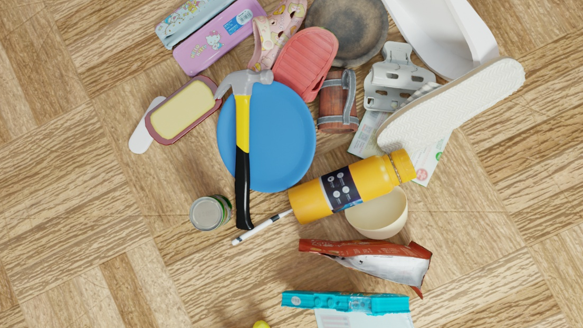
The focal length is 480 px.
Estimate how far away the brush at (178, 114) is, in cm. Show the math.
Edge pixels: (150, 135), (216, 84)
Real size parallel to the image plane ≈ 17.3 cm
Size in pixels = √((216 - 150)² + (135 - 84)²) = 83 px
Distance from the camera = focal length · real size / size in pixels = 480 · 17.3 / 83 = 100.0 cm
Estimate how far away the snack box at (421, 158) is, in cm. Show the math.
Edge pixels: (359, 127), (438, 162)
Real size parallel to the image plane ≈ 17.2 cm
Size in pixels = √((438 - 359)² + (162 - 127)²) = 86 px
Distance from the camera = focal length · real size / size in pixels = 480 · 17.2 / 86 = 96.0 cm
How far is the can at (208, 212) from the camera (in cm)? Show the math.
Edge pixels: (189, 212), (231, 212)
Real size parallel to the image plane ≈ 8.4 cm
Size in pixels = 231 - 189 = 42 px
Distance from the camera = focal length · real size / size in pixels = 480 · 8.4 / 42 = 96.0 cm
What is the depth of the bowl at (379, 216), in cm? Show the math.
Edge pixels: (349, 223), (406, 198)
Real size parallel to the image plane ≈ 12.1 cm
Size in pixels = √((406 - 349)² + (223 - 198)²) = 62 px
Distance from the camera = focal length · real size / size in pixels = 480 · 12.1 / 62 = 93.7 cm
